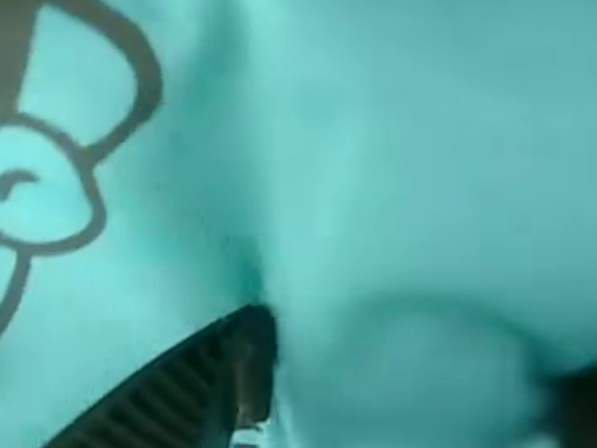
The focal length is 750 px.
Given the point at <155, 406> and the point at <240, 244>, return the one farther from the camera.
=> point at <240, 244>
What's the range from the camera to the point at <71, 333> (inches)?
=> 5.4
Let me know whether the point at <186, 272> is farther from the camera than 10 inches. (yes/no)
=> no
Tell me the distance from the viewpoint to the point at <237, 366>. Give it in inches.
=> 4.6
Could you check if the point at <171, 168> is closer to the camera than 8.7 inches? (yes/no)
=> yes
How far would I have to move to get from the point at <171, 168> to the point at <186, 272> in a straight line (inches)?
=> 0.7
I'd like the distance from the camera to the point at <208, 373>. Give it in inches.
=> 4.4
